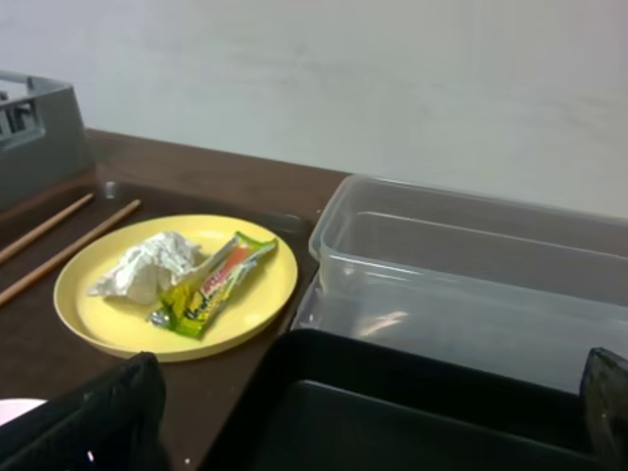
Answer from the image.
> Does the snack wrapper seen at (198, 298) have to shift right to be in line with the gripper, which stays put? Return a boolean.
True
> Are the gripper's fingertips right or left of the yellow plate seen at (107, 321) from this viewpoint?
right
